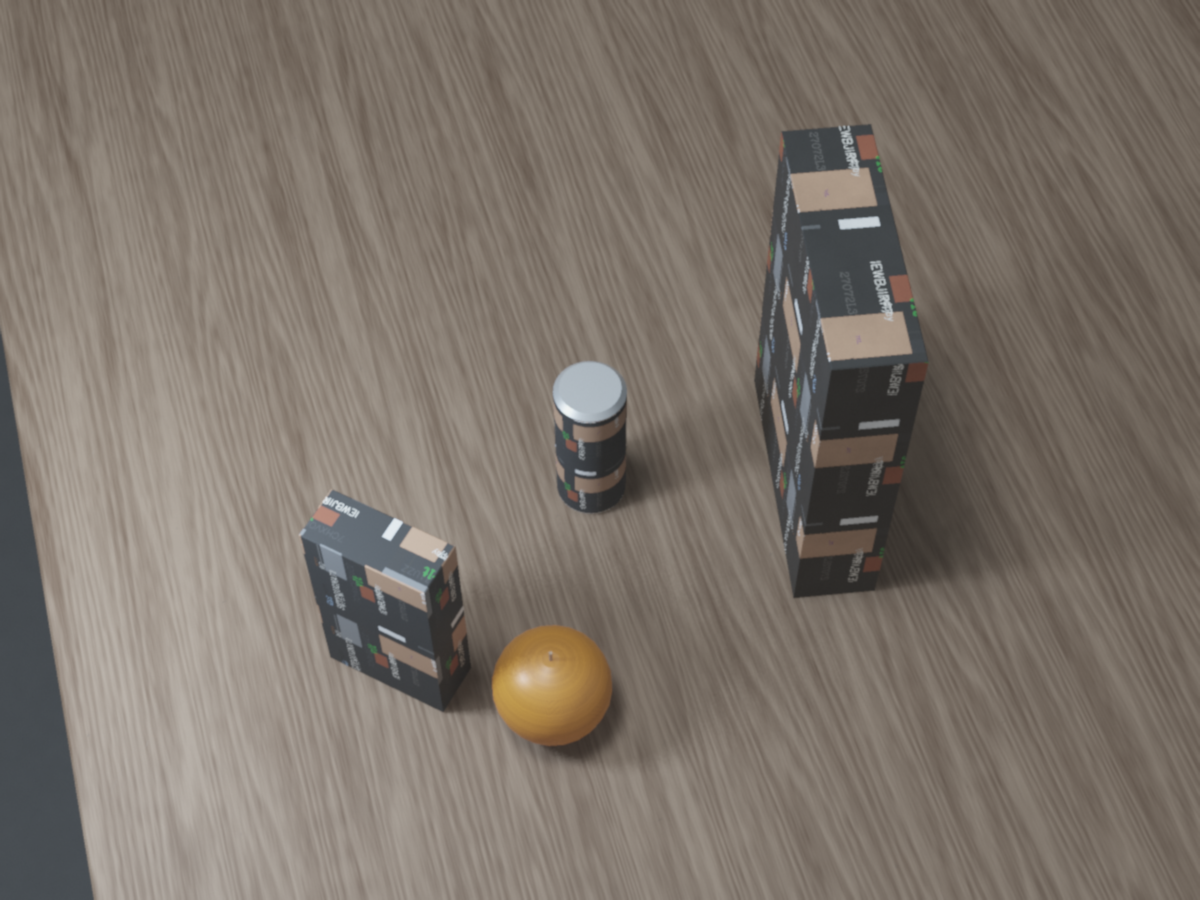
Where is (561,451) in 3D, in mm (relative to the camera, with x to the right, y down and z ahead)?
(-28, 1, 1436)

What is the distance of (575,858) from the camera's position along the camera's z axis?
1.342m

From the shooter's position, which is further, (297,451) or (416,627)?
(297,451)

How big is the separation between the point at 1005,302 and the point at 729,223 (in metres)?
0.240

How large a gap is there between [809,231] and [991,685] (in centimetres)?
37.5

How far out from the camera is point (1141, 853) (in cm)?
134.3

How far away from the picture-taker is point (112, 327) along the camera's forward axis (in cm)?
159.3

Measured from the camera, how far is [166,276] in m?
1.622

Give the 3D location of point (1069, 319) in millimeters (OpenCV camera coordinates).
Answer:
(384, -107, 1595)

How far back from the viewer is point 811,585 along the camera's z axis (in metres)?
1.438

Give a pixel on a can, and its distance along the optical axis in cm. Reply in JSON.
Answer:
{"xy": [590, 436], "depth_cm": 140.0}

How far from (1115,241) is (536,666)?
2.136 feet

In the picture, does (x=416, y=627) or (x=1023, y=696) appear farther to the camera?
(x=1023, y=696)

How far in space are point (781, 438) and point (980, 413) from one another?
198mm

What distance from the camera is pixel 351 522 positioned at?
128.4 centimetres

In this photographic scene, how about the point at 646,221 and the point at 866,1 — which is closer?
the point at 646,221

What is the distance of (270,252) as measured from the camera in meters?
1.635

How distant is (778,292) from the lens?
4.568 ft
